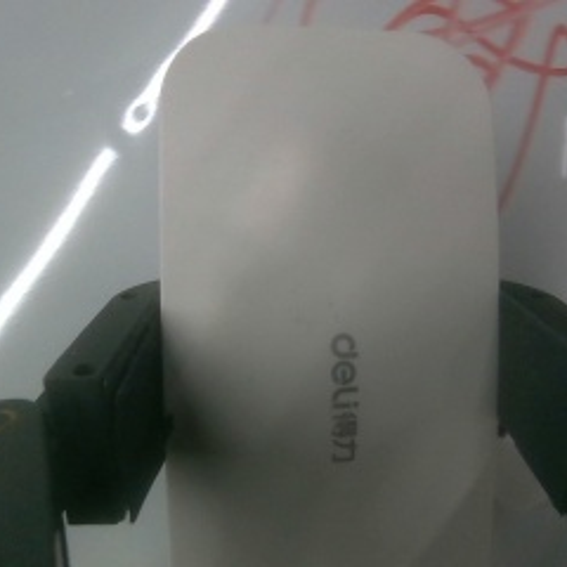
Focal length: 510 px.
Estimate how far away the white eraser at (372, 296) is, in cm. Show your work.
True size ≈ 5.8 cm
Endpoints: (161, 296), (497, 296)
Size in pixels = 497 - 161 = 336 px
Distance = focal length * true size / size in pixels = 510 * 5.8 / 336 = 8.8 cm
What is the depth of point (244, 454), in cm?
8.7
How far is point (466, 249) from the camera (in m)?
0.089
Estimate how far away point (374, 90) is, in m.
0.088
